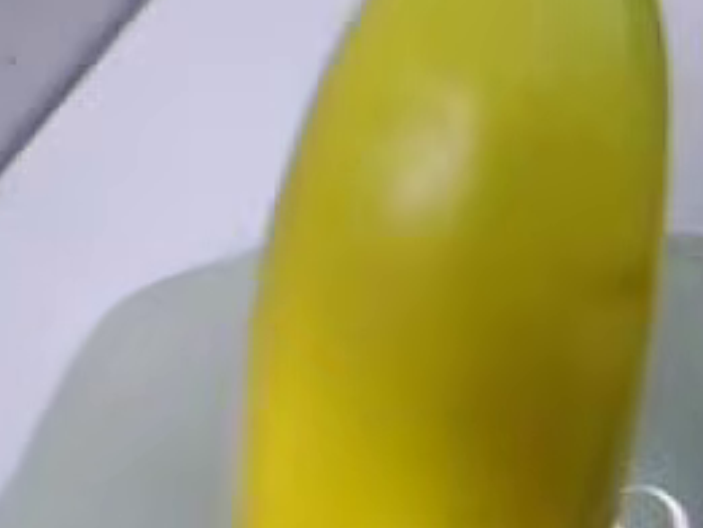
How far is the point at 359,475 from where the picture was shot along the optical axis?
0.093 m

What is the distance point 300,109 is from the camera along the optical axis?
33.2 centimetres

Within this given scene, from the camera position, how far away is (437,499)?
0.092 m

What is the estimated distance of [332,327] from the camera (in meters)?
0.094

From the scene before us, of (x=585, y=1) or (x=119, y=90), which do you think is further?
(x=119, y=90)

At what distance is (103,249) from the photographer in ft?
1.121

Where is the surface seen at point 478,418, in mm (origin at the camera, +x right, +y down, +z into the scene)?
(9, 11, 92)

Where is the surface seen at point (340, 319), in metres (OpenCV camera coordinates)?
(-0.001, 0.004, 0.093)

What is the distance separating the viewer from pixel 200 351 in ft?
0.898

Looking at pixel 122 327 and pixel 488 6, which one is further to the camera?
pixel 122 327

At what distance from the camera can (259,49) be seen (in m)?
0.338

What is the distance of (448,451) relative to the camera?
0.301 feet

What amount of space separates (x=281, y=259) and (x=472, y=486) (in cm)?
2.2

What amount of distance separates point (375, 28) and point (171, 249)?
0.799 ft

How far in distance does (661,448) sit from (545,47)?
8.12 inches
